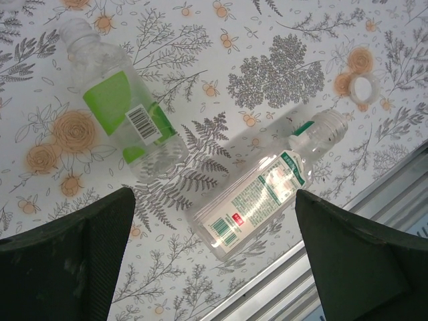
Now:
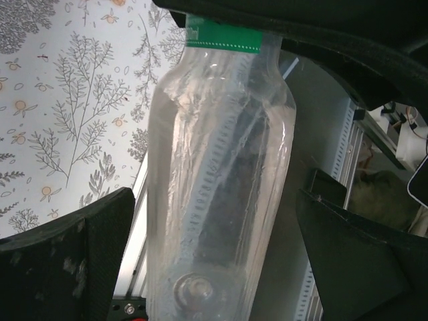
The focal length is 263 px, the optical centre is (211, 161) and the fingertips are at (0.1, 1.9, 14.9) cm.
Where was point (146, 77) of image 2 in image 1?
[349, 172]
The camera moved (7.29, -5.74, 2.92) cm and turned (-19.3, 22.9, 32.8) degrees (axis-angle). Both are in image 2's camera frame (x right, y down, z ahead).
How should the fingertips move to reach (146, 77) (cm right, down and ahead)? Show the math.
Match in image 1: (349, 172)
Lens distortion: small
Without the rotation = (349, 172) rotated by (19.3, -22.9, -32.8) degrees = (203, 42)
Shift in x = 203 − 146 = 57 px
Pixels from centre = 203 − 211 = -8 px
Depth = (focal length × move right − pixels from centre × move ahead) ÷ shift = (263 × 7.29 − (-8) × 2.92) ÷ 57 = (1917.27 − (-23.36)) ÷ 57 = 1940.63 ÷ 57 = 34.0 cm
Right of the camera = (x − centre x) × depth ÷ focal length = (146 − 211) × 34.0 ÷ 263 = -8.4 cm
Down from the camera = (y − centre y) × depth ÷ focal length = (77 − 161) × 34.0 ÷ 263 = -10.9 cm
From the fingertips = (right, down, depth) − fingertips = (-8.4, -10.9, 34.0) − (0.1, 1.9, 14.9) = (-8.5, -12.8, 19.1) cm
Between the fingers? no
